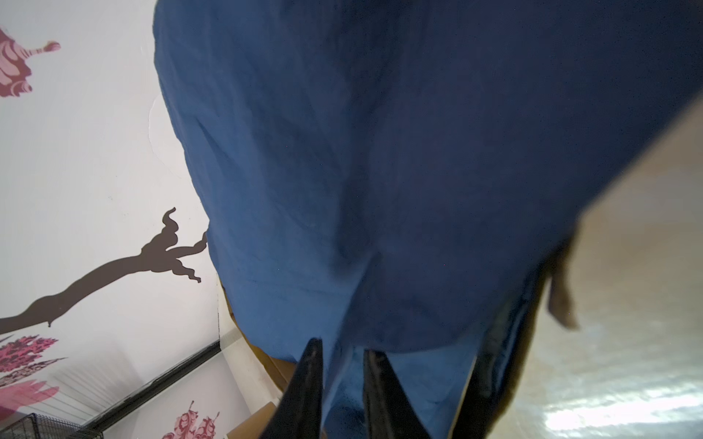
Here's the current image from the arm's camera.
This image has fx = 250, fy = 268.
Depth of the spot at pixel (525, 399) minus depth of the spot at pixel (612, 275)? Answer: ~3.2cm
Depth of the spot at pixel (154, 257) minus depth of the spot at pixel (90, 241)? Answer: ~9.7cm
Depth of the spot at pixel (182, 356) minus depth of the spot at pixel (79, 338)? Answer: ~34.4cm
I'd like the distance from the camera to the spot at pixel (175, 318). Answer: ~64.2cm
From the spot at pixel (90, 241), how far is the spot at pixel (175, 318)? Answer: ~36.0cm
